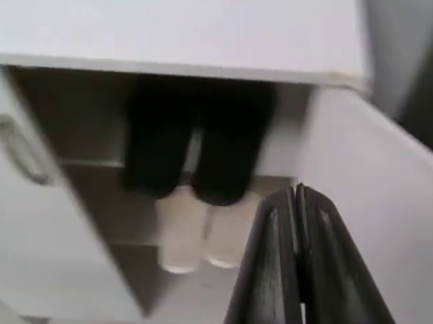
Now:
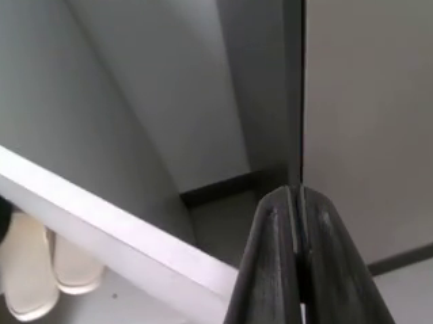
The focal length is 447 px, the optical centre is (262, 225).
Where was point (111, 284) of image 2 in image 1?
[210, 274]
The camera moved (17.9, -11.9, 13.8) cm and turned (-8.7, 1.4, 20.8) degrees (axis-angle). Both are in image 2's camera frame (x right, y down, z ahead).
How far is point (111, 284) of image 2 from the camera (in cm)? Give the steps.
Same point in image 1: (210, 274)
Lens distortion: small
Corrected for the turn = (210, 274) rotated by (8.7, -1.4, -20.8) degrees = (208, 225)
Disparity in x = 208 - 111 = 97 px
Pixels from centre = 208 - 262 = -54 px
Depth = (focal length * move right - pixels from centre * move ahead) / disparity = (447 * 17.9 - (-54) * 13.8) / 97 = (8001.3 - (-745.2)) / 97 = 8746.5 / 97 = 90.2 cm
